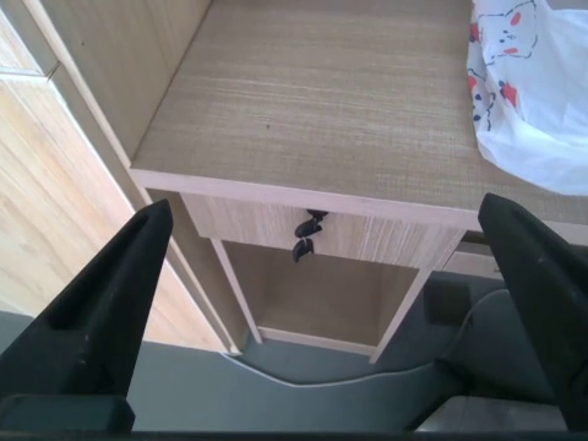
Between the surface at (300, 267) and the surface at (504, 36), the lens is nearest to the surface at (504, 36).
Comparing the black drawer handle located at (305, 230) and the surface at (110, 271), the more distant object is the black drawer handle located at (305, 230).
The depth of the surface at (440, 377) is 904 millimetres.
Between the surface at (103, 292) and the surface at (580, 232), the lens is nearest to the surface at (103, 292).
